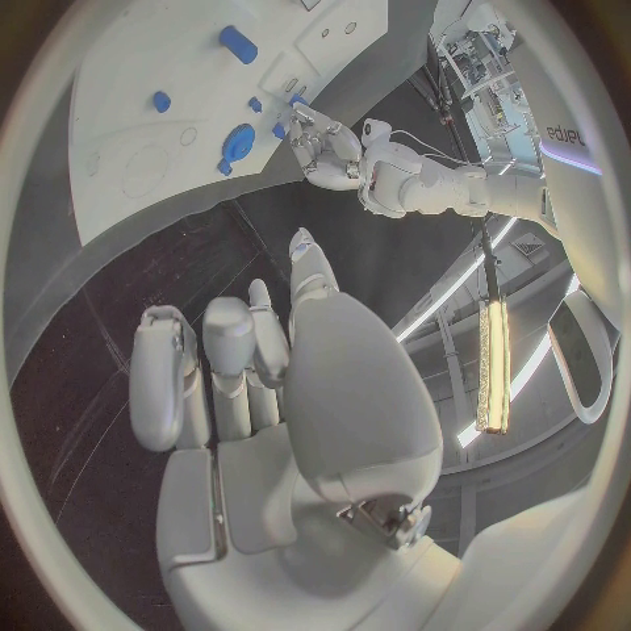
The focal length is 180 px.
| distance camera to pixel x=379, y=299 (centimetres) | 122 |
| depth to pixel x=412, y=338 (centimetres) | 295 |
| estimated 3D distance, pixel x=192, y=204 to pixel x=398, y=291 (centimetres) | 127 |
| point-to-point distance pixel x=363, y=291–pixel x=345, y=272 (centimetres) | 18 |
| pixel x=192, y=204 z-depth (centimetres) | 27 |
